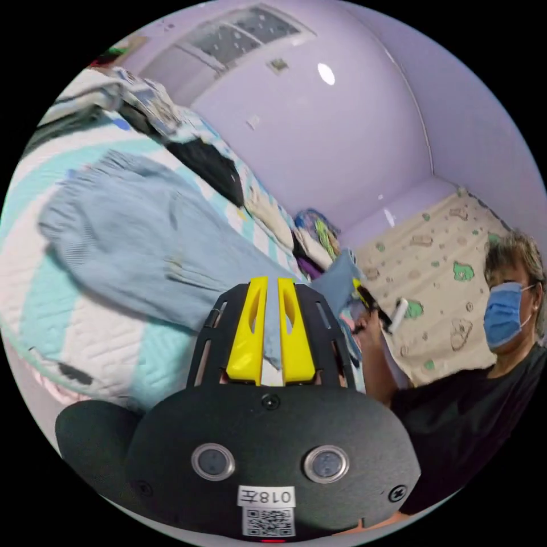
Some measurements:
farther one between the spot at <329, 217> and the spot at <294, 255>: The spot at <329, 217>
the spot at <285, 190> distance to camera: 1.8 m
more distant of the spot at <366, 213> / the spot at <234, 203>: The spot at <366, 213>
